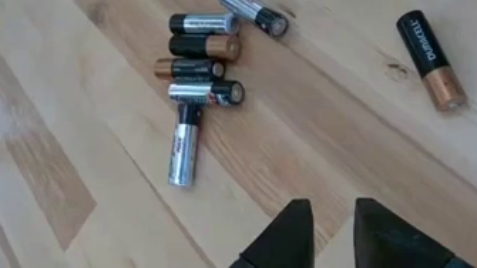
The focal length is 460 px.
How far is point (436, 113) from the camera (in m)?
0.21
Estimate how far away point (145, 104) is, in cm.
31.2
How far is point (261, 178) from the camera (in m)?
0.25
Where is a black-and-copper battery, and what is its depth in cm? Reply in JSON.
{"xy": [426, 52], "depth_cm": 20.7}
